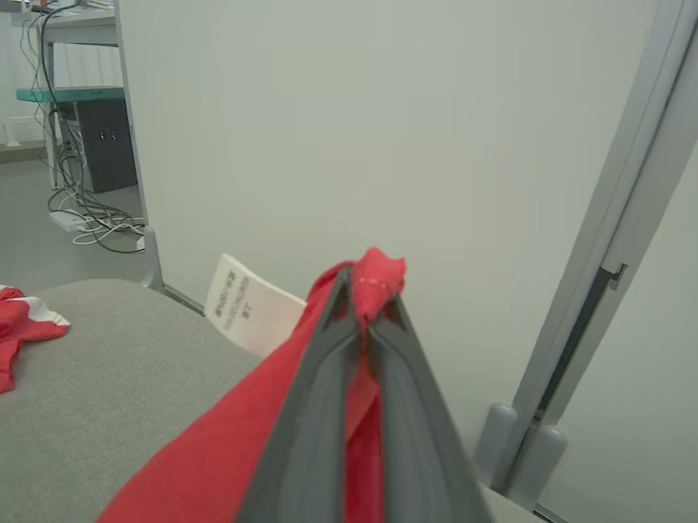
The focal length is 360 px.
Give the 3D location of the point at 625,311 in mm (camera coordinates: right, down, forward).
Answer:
(316, 57, 385)

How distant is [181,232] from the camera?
35.46 inches

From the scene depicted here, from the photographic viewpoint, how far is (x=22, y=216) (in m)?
1.533

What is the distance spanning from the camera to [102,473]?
26.6 centimetres

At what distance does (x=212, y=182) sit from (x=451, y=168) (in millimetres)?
519

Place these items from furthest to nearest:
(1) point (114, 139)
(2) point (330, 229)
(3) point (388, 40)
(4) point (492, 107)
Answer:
(1) point (114, 139) → (2) point (330, 229) → (3) point (388, 40) → (4) point (492, 107)

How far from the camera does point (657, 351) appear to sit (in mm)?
377

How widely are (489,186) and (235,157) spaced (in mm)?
481

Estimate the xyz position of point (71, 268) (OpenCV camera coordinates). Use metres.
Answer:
(-0.917, 0.022, 1.197)

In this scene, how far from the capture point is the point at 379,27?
448mm

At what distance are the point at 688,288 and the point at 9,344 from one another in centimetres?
69.0

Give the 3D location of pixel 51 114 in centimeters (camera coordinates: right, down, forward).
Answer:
(-133.9, -66.3, 160.4)

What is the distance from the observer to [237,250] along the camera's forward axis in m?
0.784

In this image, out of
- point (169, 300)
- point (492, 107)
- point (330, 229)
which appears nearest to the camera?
point (492, 107)

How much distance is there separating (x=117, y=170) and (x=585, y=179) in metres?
2.088

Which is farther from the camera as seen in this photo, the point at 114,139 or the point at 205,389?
the point at 114,139

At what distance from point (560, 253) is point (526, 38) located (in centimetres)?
24.1

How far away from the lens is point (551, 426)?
0.487 metres

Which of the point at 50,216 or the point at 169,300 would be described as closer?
the point at 169,300

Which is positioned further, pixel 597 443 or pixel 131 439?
pixel 597 443

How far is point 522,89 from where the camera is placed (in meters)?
0.375

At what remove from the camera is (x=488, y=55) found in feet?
1.263

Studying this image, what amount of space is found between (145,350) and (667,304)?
573mm
